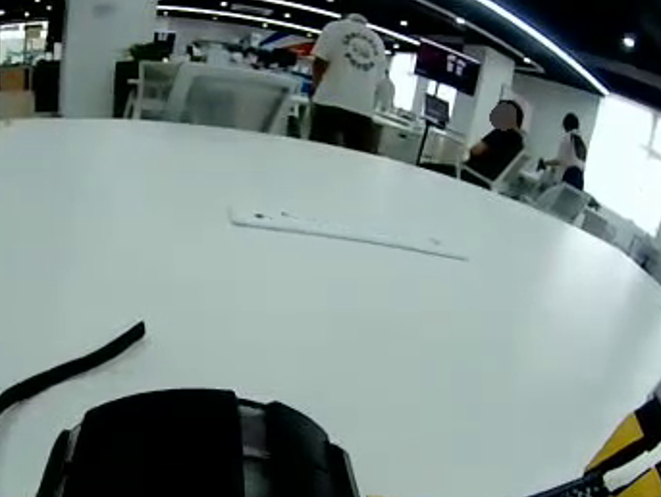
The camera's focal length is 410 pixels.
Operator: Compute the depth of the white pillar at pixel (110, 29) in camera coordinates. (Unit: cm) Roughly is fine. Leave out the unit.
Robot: 421
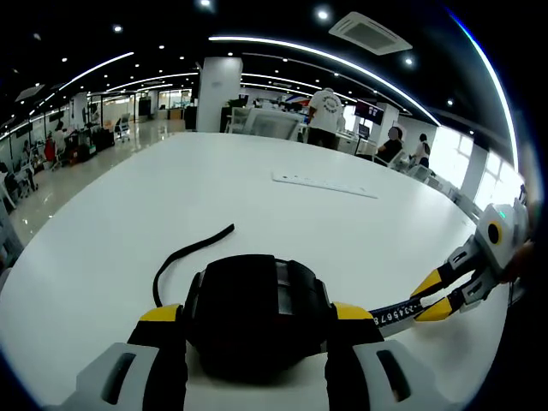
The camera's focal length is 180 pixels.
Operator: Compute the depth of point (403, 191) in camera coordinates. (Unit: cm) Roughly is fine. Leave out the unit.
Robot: 58
